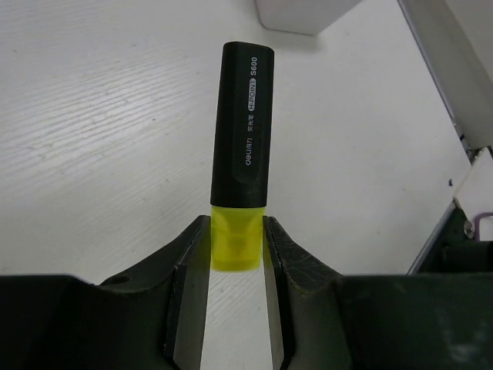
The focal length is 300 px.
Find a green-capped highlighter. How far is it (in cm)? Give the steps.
Pixel: (242, 146)
Edge pixels: (234, 270), (248, 43)
Size in the image = sqrt((248 - 234)^2 + (270 - 43)^2) = 227 px
Physical size ≈ 10.3 cm
Distance = focal length * physical size / size in the image = 300 * 10.3 / 227 = 13.6 cm
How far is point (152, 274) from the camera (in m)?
0.08
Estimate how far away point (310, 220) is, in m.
0.32
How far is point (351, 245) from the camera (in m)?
0.34
